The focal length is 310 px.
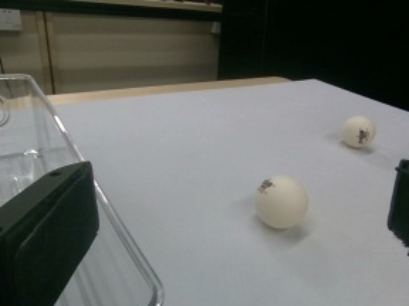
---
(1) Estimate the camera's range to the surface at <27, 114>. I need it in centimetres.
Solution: 27.5 cm
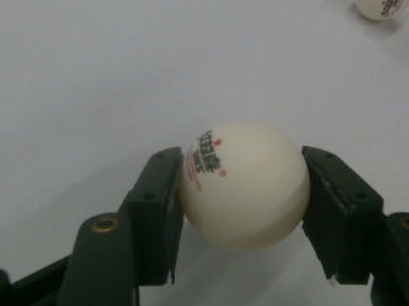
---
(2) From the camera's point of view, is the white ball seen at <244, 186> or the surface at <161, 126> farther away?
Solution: the surface at <161, 126>
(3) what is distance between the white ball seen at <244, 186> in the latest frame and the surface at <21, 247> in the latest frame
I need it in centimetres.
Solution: 9.5 cm
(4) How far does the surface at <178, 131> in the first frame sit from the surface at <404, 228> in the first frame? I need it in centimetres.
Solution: 31.1 cm
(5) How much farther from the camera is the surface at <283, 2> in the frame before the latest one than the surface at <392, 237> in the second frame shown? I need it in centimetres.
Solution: 117.3 cm
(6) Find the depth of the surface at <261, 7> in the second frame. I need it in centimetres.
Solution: 22.0 cm
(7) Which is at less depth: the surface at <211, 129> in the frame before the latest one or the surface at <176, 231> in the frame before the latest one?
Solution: the surface at <176, 231> in the frame before the latest one
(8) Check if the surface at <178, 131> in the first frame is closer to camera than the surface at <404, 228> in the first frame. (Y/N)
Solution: N
